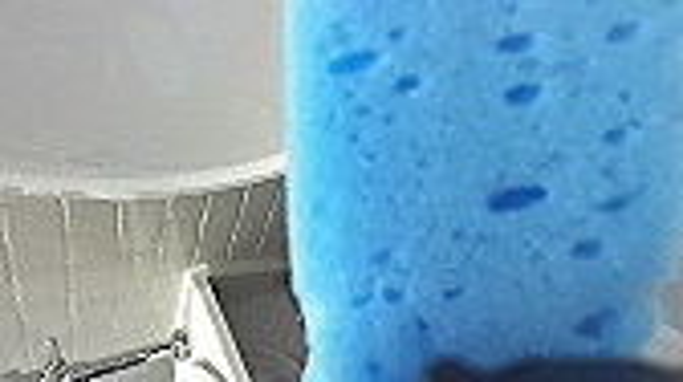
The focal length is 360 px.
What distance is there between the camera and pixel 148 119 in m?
0.274

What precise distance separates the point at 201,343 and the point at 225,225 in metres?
0.278

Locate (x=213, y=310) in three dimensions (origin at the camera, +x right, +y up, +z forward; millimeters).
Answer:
(-260, -257, 779)

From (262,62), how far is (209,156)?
8.9cm

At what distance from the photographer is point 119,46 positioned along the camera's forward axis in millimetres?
247

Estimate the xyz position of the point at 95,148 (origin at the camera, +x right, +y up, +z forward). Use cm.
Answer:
(-17.9, 3.5, 26.8)

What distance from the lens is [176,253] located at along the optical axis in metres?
0.788

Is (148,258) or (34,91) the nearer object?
(34,91)

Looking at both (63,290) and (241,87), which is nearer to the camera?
(241,87)

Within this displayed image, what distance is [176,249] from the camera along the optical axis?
30.72 inches

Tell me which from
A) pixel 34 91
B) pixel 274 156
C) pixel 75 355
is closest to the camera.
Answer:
pixel 34 91

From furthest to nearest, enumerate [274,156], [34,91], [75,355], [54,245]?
[75,355] > [54,245] > [274,156] > [34,91]

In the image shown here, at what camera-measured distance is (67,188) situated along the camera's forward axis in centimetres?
25.8

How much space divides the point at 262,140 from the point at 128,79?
0.357 ft

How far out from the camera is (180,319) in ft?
2.963

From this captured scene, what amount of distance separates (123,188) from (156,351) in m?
0.719

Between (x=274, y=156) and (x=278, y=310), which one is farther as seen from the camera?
(x=278, y=310)

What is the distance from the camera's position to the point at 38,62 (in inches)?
9.16

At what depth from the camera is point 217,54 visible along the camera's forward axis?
0.272 meters

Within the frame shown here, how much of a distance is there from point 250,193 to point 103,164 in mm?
516

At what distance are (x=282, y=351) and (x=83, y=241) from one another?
1.748ft

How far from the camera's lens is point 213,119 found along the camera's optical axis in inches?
11.46

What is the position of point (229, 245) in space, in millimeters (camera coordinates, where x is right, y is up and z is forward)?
(-249, -126, 864)
